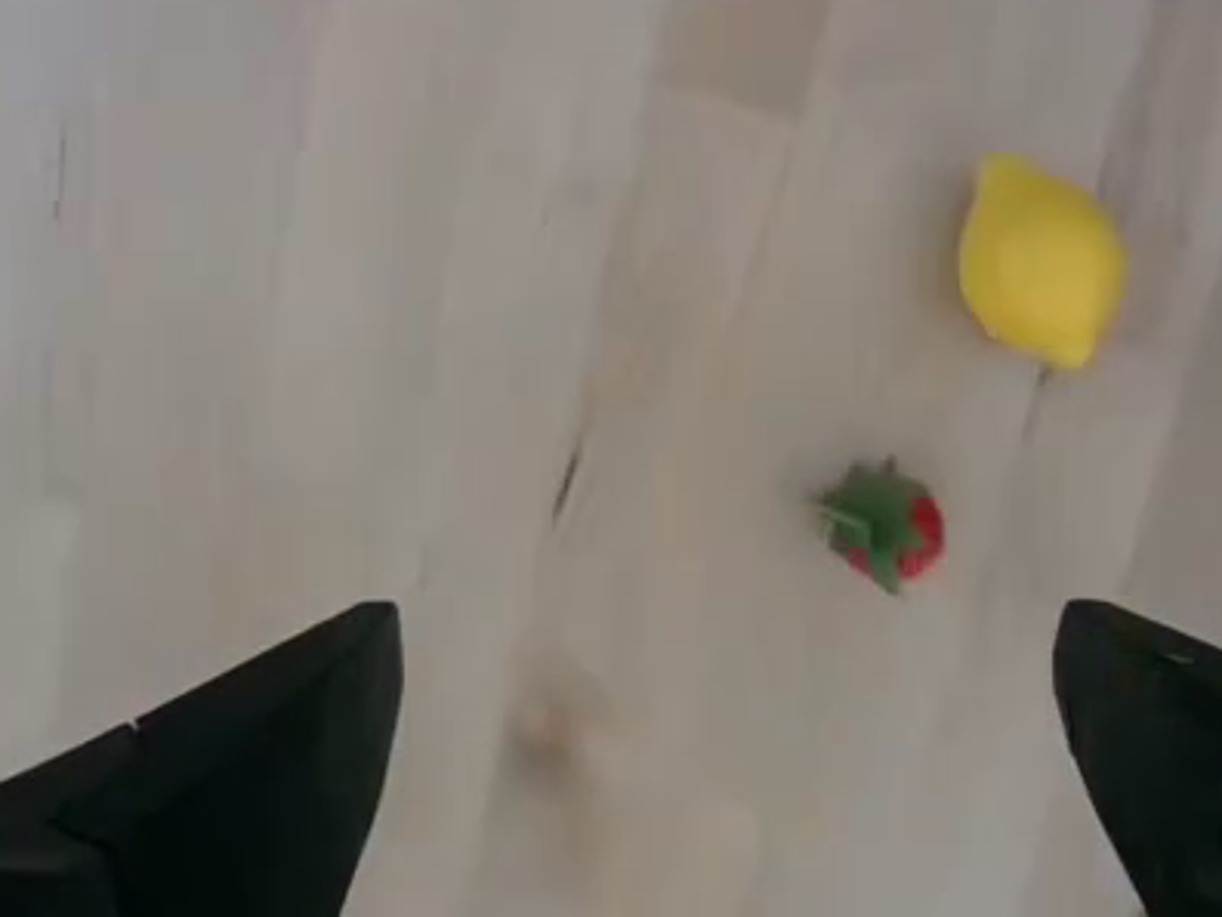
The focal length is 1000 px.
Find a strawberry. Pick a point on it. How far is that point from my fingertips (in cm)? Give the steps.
Where the fingertips would meet: pixel (703, 645), depth ~ 11.0 cm
Strawberry: pixel (881, 526), depth ~ 30.9 cm
Ahead = object depth - fingertip depth = 30.9 - 11.0 = 19.9 cm
Right of the fingertips ~ 7.3 cm
Down from the fingertips ~ -0.2 cm
Straight-line distance = sqrt(ahead**2 + right**2 + down**2) = sqrt(19.9**2 + 7.3**2 + (-0.2)**2) = 21.2 cm
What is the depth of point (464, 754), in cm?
33.0
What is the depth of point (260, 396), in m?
0.30
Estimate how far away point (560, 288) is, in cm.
30.8
